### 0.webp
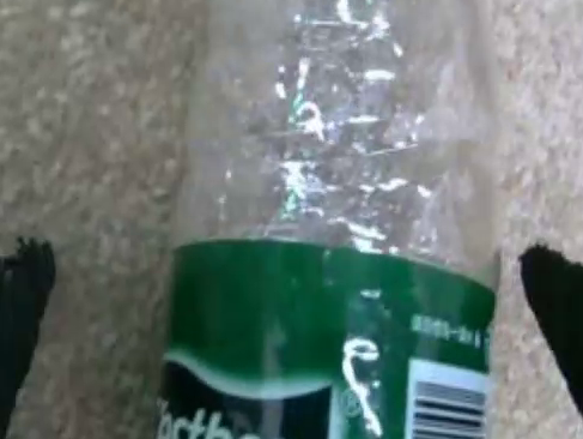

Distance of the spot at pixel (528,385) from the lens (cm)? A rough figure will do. 18
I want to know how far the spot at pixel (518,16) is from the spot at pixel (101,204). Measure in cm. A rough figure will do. 13
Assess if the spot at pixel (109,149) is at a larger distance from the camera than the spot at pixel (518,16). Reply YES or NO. NO
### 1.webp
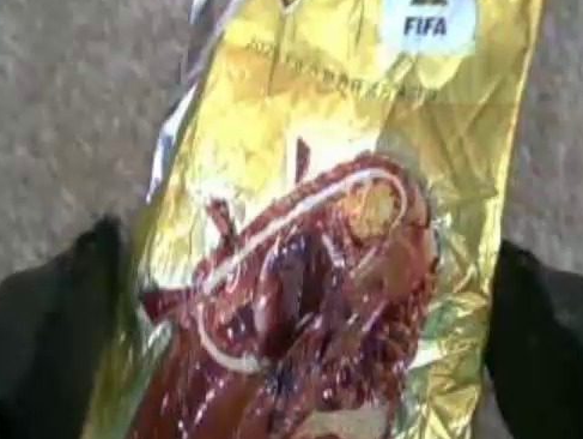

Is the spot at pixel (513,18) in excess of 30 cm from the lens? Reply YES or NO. NO
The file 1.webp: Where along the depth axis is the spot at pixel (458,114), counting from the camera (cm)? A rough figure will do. 12
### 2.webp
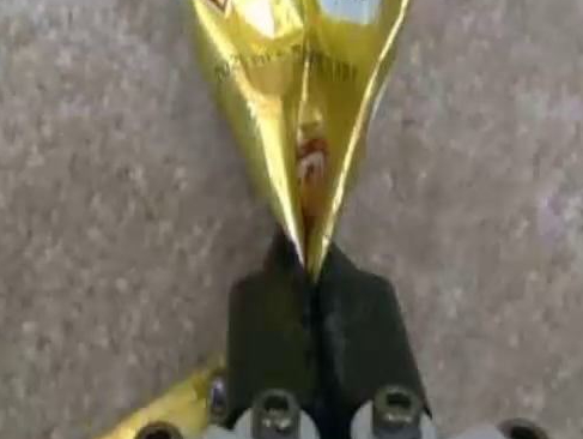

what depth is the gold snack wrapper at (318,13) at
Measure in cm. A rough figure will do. 13
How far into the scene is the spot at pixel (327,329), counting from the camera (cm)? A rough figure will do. 11
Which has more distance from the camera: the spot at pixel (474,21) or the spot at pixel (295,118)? spot at pixel (474,21)
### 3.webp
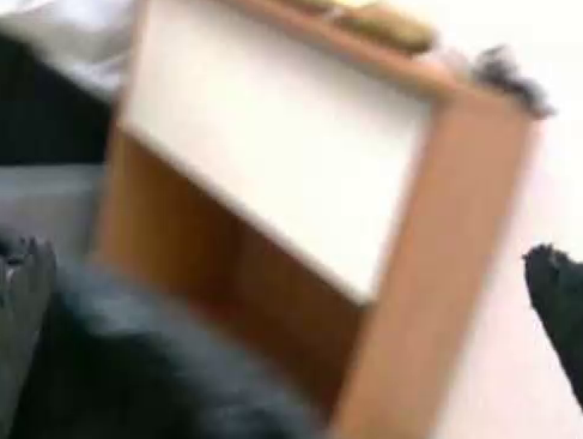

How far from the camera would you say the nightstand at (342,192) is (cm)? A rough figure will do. 54
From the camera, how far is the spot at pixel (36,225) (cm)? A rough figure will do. 74
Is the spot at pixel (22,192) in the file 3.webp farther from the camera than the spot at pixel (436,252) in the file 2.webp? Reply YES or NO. YES
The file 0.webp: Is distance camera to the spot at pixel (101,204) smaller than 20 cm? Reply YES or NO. YES
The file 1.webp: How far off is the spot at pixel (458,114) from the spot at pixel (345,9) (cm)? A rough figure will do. 3
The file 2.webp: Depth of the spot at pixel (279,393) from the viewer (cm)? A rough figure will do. 10
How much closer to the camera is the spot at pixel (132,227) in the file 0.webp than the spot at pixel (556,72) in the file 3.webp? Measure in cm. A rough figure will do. 64
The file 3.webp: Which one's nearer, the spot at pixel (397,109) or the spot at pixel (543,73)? spot at pixel (397,109)
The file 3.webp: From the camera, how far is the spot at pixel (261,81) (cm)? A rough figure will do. 59
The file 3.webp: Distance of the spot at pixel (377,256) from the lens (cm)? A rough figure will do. 53
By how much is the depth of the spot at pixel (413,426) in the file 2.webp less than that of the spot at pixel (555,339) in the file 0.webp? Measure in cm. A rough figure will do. 3
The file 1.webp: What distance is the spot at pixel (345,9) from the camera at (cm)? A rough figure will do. 13
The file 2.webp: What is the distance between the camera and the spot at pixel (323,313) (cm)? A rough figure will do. 12
